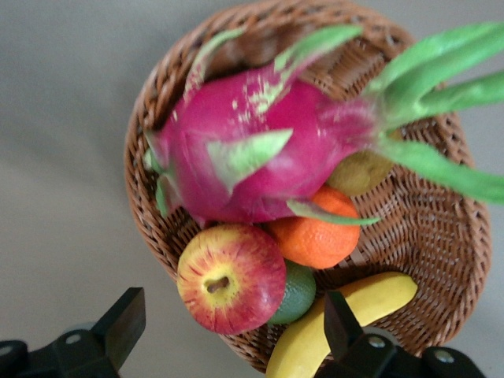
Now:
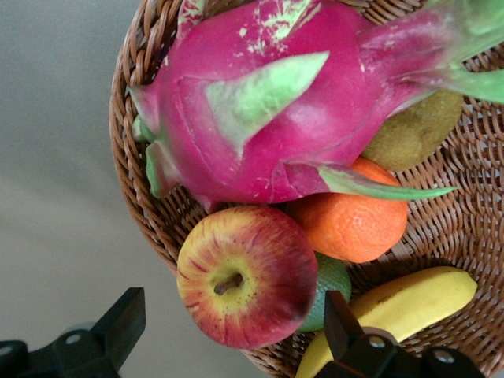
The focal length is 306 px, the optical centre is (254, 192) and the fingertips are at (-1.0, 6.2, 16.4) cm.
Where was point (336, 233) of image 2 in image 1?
[302, 246]
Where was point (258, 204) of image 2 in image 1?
[242, 223]
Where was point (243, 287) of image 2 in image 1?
[229, 287]
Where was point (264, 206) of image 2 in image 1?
[247, 225]
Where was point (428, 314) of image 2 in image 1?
[376, 310]
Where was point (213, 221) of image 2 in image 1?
[207, 237]
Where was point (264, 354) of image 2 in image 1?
[243, 343]
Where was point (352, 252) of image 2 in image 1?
[314, 260]
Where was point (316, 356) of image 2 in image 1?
[285, 345]
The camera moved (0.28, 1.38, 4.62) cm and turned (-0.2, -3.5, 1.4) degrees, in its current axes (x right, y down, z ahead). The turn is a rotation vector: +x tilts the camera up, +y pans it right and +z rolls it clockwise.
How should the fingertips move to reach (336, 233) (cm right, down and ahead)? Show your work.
Same point in image 1: (302, 246)
Lens distortion: small
Without the rotation = (302, 246) rotated by (0.2, 3.5, -1.4) degrees = (323, 244)
Shift in x = 323 − 336 = -13 px
Pixels from centre = 323 − 254 = 69 px
Depth = (focal length × move right − pixels from centre × move ahead) ÷ shift = (306 × 0.28 − 69 × 4.62) ÷ (-13) = (85.68 − 318.78) ÷ (-13) = -233.1 ÷ (-13) = 17.9 cm
Right of the camera = (x − centre x) × depth ÷ focal length = (336 − 254) × 17.9 ÷ 306 = 4.8 cm
Down from the camera = (y − centre y) × depth ÷ focal length = (233 − 192) × 17.9 ÷ 306 = 2.4 cm
Offset = (right, down, depth) − fingertips = (4.8, 2.4, 17.9) − (-1.0, 6.2, 16.4) = (5.8, -3.8, 1.5) cm
Would closing now pinch that exact spot? no
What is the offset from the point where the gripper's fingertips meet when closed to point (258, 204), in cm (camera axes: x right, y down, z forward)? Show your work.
Same point in image 1: (242, 223)
Lens distortion: small
Without the rotation = (242, 223) rotated by (0.2, 3.5, -1.4) degrees = (261, 222)
Shift in y = 222 − 204 = 18 px
Pixels from centre = 222 − 192 = 30 px
Depth = (focal length × move down − pixels from centre × move ahead) ÷ shift = (306 × 1.38 − 30 × 4.62) ÷ 18 = (422.28 − 138.6) ÷ 18 = 283.68 ÷ 18 = 15.8 cm
Right of the camera = (x − centre x) × depth ÷ focal length = (258 − 254) × 15.8 ÷ 306 = 0.2 cm
Down from the camera = (y − centre y) × depth ÷ focal length = (204 − 192) × 15.8 ÷ 306 = 0.6 cm
Offset = (right, down, depth) − fingertips = (0.2, 0.6, 15.8) − (-1.0, 6.2, 16.4) = (1.2, -5.6, -0.6) cm
Would closing now pinch that exact spot? no
